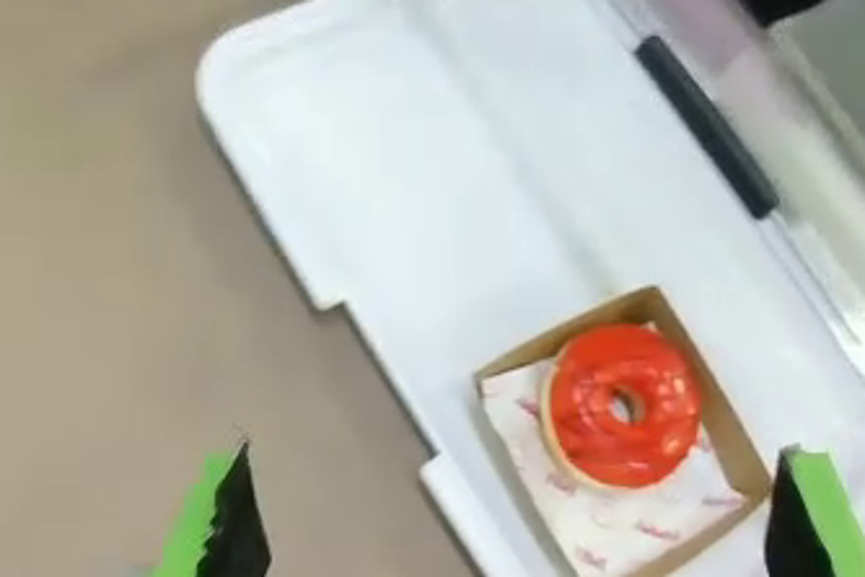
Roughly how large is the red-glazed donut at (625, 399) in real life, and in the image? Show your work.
Real size ≈ 8.9 cm
Edge pixels: (613, 484), (629, 327)
Size in the image = √((629 − 613)² + (484 − 327)²) = 158 px
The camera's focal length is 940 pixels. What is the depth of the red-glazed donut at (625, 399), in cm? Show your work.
Depth = focal length × real size ÷ size in the image = 940 × 8.9 ÷ 158 = 52.9 cm
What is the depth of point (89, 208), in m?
0.50
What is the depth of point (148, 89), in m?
0.54
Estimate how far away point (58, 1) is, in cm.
55.2
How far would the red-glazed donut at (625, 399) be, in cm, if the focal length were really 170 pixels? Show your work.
Depth = focal length × real size ÷ size in the image = 170 × 8.9 ÷ 158 = 9.6 cm
